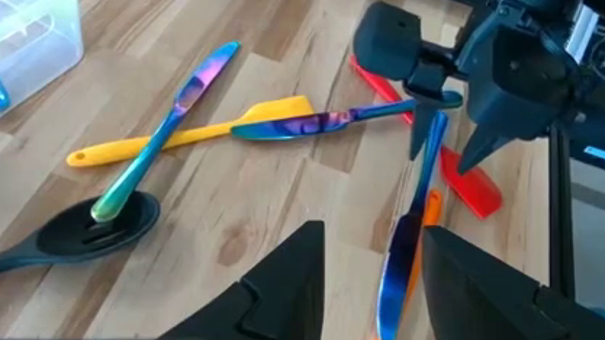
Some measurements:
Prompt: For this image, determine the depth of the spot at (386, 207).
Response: Roughly 15.5 in from the viewpoint.

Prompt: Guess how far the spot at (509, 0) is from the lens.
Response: 11.2 in or so.

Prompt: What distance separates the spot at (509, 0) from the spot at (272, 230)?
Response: The distance is about 9.1 in.

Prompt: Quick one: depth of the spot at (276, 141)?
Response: Roughly 16.4 in from the viewpoint.

